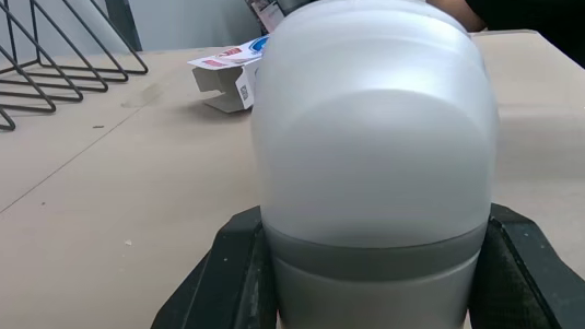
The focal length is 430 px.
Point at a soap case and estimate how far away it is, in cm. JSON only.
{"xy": [372, 208], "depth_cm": 6.5}
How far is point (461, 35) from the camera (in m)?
0.078
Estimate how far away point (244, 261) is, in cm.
6.8
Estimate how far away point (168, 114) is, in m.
0.353
